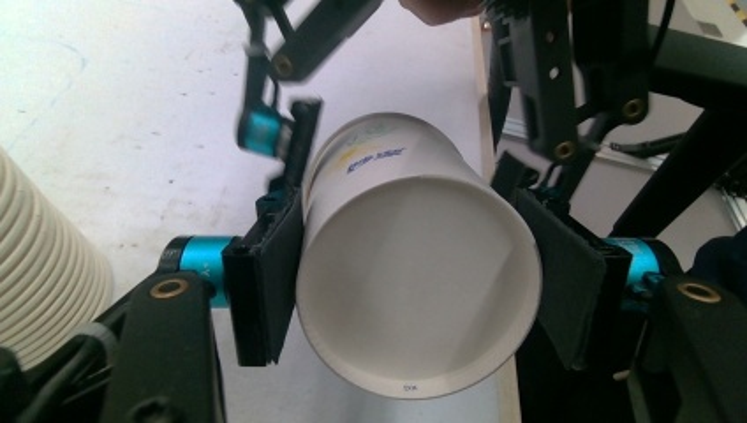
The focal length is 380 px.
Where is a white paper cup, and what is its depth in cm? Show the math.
Position in the image: (418, 288)
Endpoints: (312, 346), (486, 186)
Size in pixels = sqrt((486 - 312)^2 + (346 - 186)^2) = 236 px
True size: about 5.1 cm
Distance from the camera = focal length * true size / size in pixels = 380 * 5.1 / 236 = 8.2 cm
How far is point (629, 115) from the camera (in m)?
0.115
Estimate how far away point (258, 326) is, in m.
0.077
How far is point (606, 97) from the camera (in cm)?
11.4
